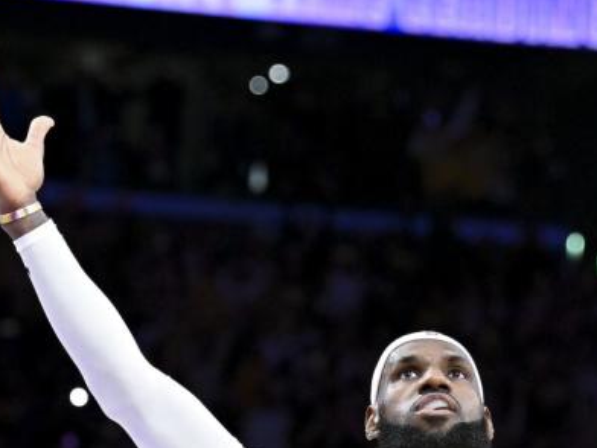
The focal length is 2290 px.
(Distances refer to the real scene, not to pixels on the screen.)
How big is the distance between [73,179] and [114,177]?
0.71m

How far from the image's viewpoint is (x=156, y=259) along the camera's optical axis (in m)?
20.0

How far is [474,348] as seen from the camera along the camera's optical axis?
20.0 meters

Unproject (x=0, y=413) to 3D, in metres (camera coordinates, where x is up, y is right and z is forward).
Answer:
(-1.49, -2.33, 18.05)

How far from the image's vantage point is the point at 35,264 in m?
5.34

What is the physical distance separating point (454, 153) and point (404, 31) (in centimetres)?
162

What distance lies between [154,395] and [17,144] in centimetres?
76

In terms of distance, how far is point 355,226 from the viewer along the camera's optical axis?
23.3 m

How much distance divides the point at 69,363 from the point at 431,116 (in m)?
7.25

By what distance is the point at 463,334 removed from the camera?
20.2 meters

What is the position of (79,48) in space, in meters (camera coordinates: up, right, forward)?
(2.24, -2.78, 29.33)

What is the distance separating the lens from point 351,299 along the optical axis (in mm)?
20718

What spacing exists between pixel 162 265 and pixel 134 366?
14626 millimetres

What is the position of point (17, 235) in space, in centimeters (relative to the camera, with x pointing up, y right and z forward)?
(-3, -66, 541)

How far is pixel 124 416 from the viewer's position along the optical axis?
5252mm

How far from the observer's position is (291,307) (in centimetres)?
2014

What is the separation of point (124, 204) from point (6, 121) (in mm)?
1783

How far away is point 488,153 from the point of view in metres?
24.3
